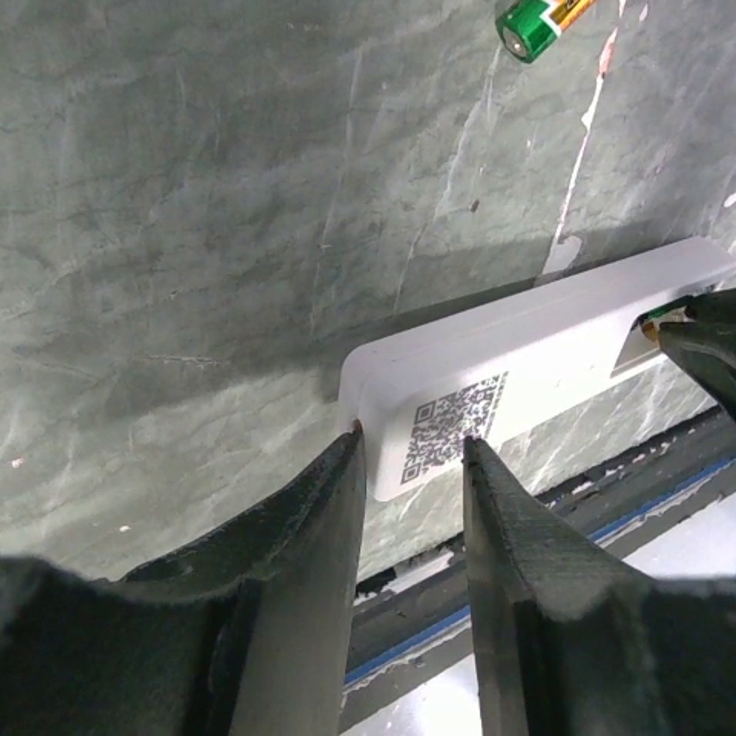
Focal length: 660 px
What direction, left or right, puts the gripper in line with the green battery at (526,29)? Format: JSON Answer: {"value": "right"}
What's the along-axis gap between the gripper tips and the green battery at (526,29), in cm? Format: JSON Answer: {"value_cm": 5.0}
